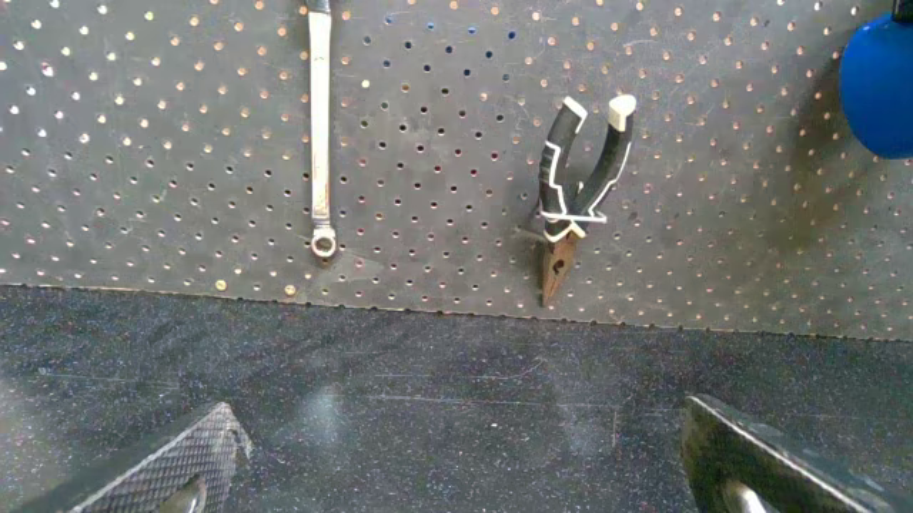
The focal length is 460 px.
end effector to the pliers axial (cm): 22.0
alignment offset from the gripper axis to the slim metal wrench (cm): 10.1 left, then 0.2 up
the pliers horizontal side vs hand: right
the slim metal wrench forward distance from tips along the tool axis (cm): 23.4
